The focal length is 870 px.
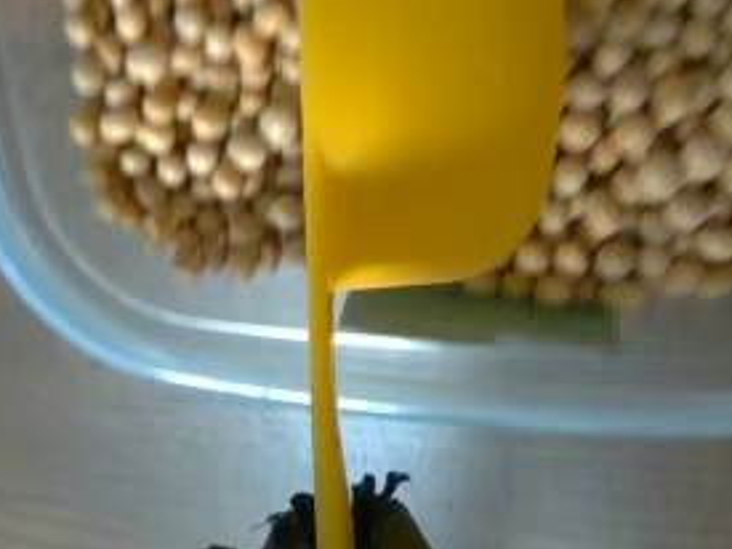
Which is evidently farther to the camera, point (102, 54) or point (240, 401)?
point (240, 401)

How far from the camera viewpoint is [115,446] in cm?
27.2

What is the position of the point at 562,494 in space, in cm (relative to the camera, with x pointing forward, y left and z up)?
(24.7, -5.5, -6.2)

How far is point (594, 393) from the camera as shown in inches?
5.64

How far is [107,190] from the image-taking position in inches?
6.19

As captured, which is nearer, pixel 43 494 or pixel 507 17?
pixel 507 17

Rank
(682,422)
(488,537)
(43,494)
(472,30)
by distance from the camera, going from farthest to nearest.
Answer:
1. (43,494)
2. (488,537)
3. (682,422)
4. (472,30)

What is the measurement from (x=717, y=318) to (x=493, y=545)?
0.137 metres

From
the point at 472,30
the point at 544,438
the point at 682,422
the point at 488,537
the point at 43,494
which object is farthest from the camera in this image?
the point at 43,494

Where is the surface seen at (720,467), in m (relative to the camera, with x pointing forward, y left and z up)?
(0.233, -0.093, -0.051)

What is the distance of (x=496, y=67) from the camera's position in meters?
0.107

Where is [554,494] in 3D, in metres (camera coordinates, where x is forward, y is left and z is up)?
(0.248, -0.053, -0.062)

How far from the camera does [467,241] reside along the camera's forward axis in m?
0.107

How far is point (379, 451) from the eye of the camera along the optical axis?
25.2 centimetres

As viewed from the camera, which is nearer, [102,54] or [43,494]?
[102,54]

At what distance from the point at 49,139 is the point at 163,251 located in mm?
29

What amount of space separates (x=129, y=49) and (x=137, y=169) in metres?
0.022

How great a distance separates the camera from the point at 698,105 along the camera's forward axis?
14.0cm

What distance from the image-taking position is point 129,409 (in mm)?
263

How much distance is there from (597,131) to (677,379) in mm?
42

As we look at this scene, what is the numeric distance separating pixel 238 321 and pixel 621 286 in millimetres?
68

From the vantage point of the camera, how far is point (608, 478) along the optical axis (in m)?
0.242

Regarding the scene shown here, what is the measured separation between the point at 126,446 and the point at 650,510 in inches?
6.19
